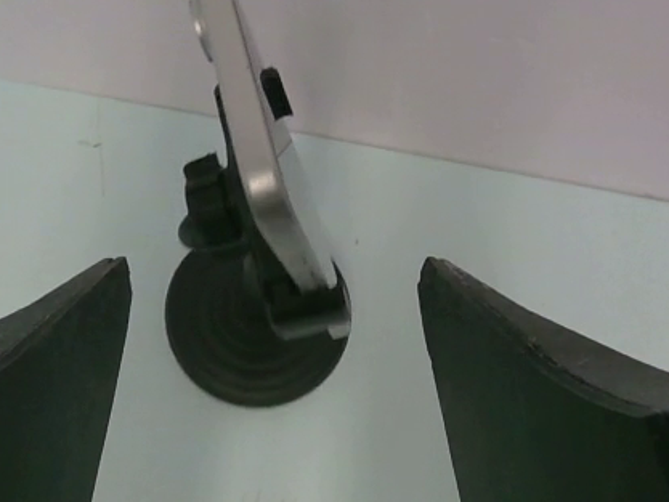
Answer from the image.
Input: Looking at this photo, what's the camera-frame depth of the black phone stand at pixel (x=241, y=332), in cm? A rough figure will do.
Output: about 37 centimeters
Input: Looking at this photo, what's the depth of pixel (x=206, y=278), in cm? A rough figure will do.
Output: about 38 centimeters
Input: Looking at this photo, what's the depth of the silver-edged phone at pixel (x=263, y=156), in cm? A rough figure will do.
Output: about 12 centimeters
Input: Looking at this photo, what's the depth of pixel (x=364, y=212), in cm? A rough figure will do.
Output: about 42 centimeters
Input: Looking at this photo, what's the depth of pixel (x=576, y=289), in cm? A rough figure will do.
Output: about 42 centimeters
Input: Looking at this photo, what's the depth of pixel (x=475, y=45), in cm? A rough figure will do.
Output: about 32 centimeters
